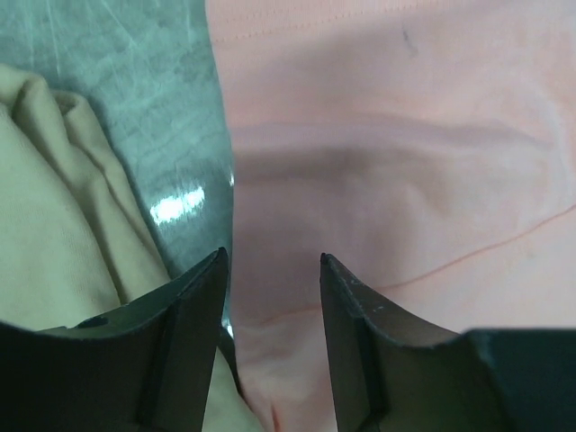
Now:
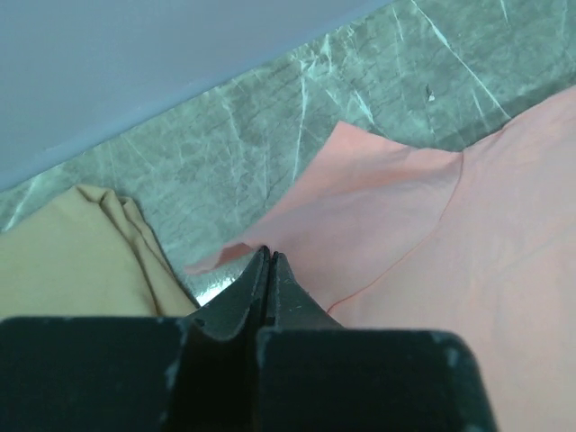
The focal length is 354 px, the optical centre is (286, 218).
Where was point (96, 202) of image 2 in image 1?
[4, 101]
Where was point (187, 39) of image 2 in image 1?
out of view
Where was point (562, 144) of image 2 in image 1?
out of view
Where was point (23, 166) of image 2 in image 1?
out of view
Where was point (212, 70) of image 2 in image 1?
out of view
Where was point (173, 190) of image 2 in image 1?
[168, 93]
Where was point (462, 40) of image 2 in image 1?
out of view
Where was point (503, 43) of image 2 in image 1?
out of view
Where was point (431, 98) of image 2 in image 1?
out of view
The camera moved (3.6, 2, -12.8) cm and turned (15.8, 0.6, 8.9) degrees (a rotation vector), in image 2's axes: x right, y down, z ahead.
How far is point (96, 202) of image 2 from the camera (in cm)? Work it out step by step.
Same point in image 1: (4, 101)
Lens distortion: small
Without the rotation = (4, 101) rotated by (-15.8, -0.6, -8.9) degrees = (1, 245)
Parallax in x = 1 - 96 = -95 px
Pixels from centre = 1 - 286 = -285 px
Depth = (focal length × move right - pixels from centre × move ahead) / parallax = (354 × 3.6 - (-285) × (-12.8)) / (-95) = (1274.4 - 3648) / (-95) = -2373.6 / (-95) = 25.0 cm
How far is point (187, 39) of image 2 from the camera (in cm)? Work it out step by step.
Same point in image 1: out of view, so can't triangulate
Estimated depth ≈ 24.8 cm
